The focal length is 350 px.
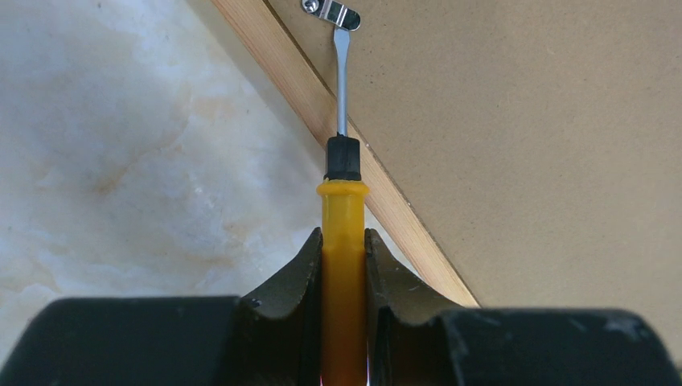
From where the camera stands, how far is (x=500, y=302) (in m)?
0.195

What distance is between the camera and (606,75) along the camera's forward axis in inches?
6.36

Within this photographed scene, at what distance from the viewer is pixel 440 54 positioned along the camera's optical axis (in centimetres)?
14.7

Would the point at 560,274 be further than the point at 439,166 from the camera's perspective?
Yes

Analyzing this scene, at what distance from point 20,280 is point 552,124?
0.258 m

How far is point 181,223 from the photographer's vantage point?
16.1cm

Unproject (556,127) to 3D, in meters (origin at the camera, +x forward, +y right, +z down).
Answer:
(0.166, 0.101, -0.032)

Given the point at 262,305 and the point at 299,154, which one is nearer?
the point at 262,305

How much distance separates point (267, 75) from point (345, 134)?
4.2cm

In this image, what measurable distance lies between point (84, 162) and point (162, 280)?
6.3cm

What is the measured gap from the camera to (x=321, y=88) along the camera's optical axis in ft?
0.476

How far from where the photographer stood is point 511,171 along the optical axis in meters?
0.170

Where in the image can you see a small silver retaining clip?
(334, 12)

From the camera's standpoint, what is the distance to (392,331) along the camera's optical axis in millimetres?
68

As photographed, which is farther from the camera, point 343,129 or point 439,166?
point 439,166

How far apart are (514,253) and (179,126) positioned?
0.176m

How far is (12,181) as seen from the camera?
0.472ft

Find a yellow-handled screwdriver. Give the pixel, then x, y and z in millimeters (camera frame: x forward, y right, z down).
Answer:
(344, 241), at (121, -1, 17)

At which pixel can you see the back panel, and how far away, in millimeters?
[523,145], 167 millimeters

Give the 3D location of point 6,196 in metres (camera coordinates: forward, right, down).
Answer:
(0.145, -0.144, 0.002)
